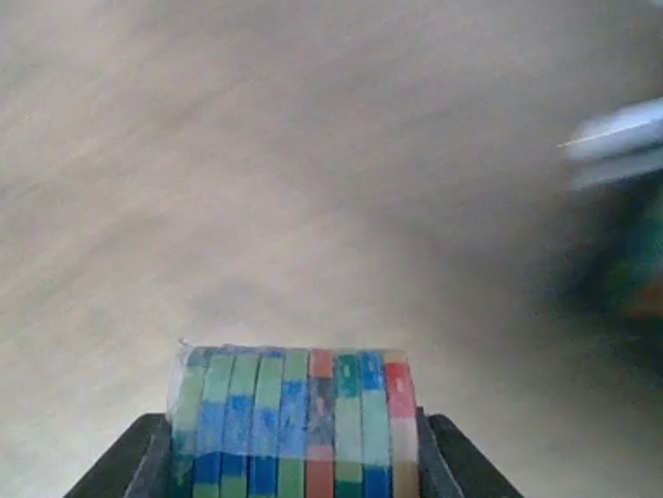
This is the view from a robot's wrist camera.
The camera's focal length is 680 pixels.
- Which is nearest the camera out of pixel x=389, y=6 and pixel x=386, y=413?
- pixel x=386, y=413
- Let me know the depth of pixel x=184, y=59.
- 21.3 cm
- Let me know the depth of pixel x=346, y=210.
- 20.1 cm
